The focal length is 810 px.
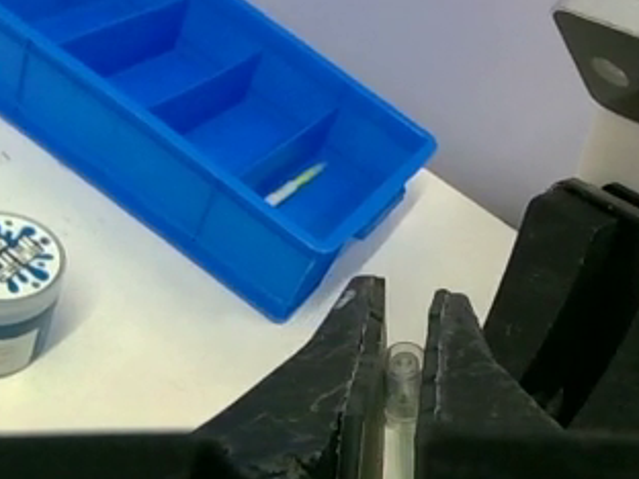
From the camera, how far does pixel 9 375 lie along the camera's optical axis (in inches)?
19.08

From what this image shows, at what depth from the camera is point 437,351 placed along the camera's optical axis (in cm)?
10.8

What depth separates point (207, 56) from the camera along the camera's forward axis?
0.734 meters

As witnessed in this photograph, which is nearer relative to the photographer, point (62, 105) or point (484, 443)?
point (484, 443)

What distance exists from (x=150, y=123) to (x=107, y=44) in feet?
0.488

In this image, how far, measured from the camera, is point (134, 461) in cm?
3.5

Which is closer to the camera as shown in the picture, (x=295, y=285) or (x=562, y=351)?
(x=562, y=351)

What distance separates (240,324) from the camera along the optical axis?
1.865 ft

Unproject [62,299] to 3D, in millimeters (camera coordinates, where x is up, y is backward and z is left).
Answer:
(-37, -532, 157)

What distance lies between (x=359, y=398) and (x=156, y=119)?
476 millimetres

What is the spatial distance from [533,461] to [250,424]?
0.183 ft

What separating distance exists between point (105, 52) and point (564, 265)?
21.70 inches

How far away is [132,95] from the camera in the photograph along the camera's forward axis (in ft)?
2.244

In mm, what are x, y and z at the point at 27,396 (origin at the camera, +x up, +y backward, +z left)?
(-87, -481, 160)

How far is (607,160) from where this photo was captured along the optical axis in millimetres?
195

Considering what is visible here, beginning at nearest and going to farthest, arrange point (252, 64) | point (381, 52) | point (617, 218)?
1. point (617, 218)
2. point (252, 64)
3. point (381, 52)

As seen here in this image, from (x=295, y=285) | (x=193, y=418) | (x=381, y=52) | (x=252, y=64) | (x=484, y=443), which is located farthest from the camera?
(x=381, y=52)

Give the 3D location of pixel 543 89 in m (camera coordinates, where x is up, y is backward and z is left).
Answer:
(0.142, -0.733, -0.211)

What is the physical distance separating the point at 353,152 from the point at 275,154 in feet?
0.324

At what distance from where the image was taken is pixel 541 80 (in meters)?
0.730

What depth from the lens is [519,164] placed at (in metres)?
0.783

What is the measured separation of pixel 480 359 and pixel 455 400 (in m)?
0.016

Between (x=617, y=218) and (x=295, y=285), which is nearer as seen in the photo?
(x=617, y=218)
